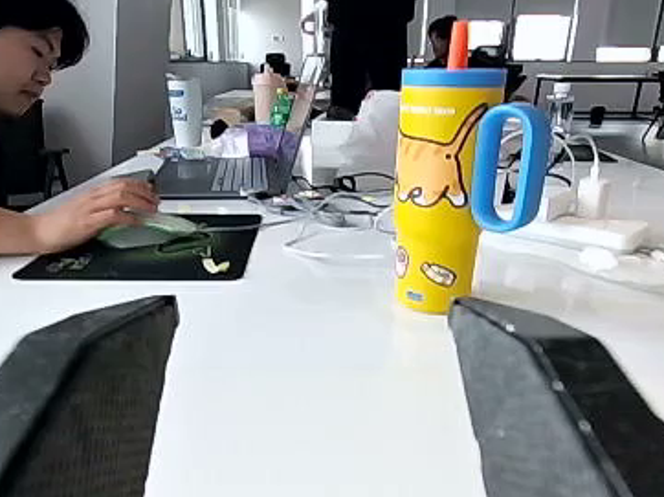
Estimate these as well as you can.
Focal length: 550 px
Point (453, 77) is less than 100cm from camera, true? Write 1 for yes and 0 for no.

1

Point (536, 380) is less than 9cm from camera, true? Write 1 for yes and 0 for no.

1

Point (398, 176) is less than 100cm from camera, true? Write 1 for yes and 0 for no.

1

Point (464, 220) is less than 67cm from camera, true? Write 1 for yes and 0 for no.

1

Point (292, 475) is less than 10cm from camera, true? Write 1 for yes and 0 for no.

0

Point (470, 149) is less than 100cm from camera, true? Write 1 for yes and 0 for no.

1

